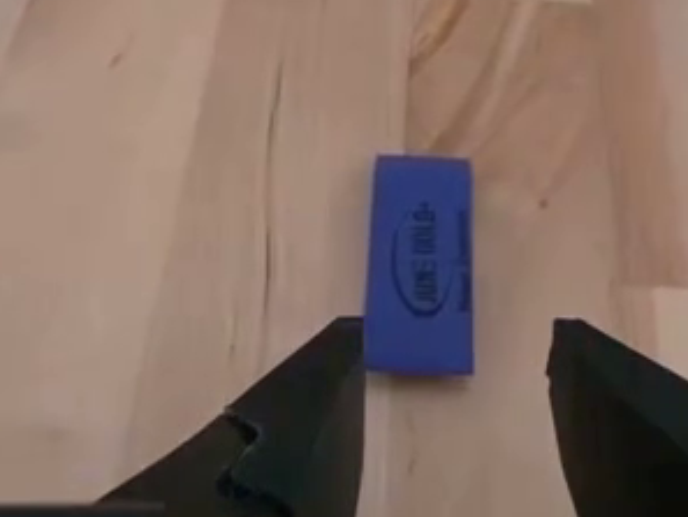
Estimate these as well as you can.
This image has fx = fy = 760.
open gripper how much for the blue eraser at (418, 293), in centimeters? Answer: 1.9 cm
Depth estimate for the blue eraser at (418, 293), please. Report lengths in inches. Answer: 5.6 in
